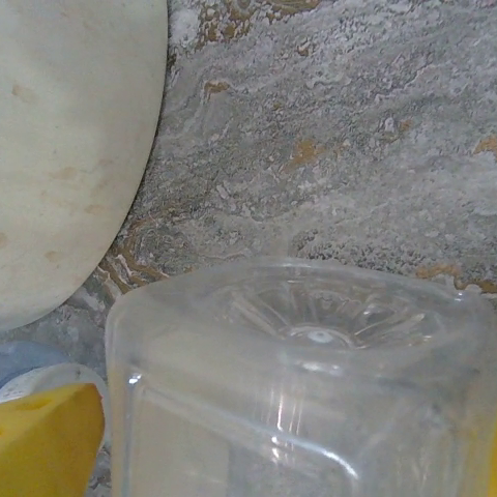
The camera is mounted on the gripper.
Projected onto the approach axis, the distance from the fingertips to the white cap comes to 0.019 m.
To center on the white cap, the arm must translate left.
